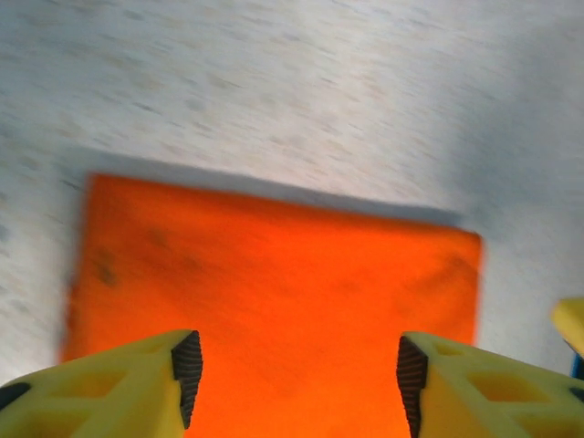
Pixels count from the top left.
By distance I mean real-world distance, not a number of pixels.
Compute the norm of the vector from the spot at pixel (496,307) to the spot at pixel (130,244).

0.363m

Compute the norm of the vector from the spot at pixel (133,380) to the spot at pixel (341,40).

0.190m

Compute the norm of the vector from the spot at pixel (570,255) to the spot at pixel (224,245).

0.522m

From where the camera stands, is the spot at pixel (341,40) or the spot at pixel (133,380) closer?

the spot at pixel (133,380)

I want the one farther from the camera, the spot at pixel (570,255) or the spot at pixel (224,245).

the spot at pixel (570,255)

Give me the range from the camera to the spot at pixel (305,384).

0.188m

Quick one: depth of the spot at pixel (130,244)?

0.135m

